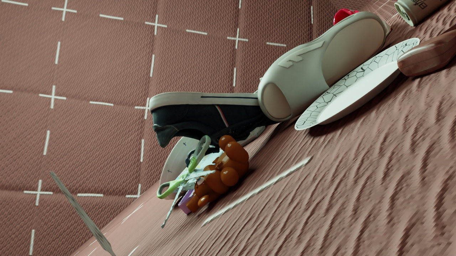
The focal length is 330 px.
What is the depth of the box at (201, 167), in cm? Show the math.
Edges: (220, 149), (185, 213)
Physical size parallel to the image plane ≈ 14.9 cm
Size in the image = √((220 − 185)² + (213 − 149)²) = 73 px
Depth = focal length × physical size ÷ size in the image = 330 × 14.9 ÷ 73 = 67.4 cm
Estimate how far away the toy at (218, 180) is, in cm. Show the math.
Edges: (233, 138), (191, 212)
Physical size parallel to the image plane ≈ 13.5 cm
Size in the image = √((233 − 191)² + (212 − 138)²) = 85 px
Depth = focal length × physical size ÷ size in the image = 330 × 13.5 ÷ 85 = 52.4 cm
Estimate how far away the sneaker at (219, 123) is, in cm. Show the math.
Edges: (152, 121), (276, 122)
Physical size parallel to the image plane ≈ 24.1 cm
Size in the image = √((276 − 152)² + (122 − 121)²) = 124 px
Depth = focal length × physical size ÷ size in the image = 330 × 24.1 ÷ 124 = 64.1 cm
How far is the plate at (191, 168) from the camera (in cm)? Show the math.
Edges: (210, 140), (159, 198)
Physical size parallel to the image plane ≈ 18.7 cm
Size in the image = √((210 − 159)² + (198 − 140)²) = 77 px
Depth = focal length × physical size ÷ size in the image = 330 × 18.7 ÷ 77 = 80.1 cm
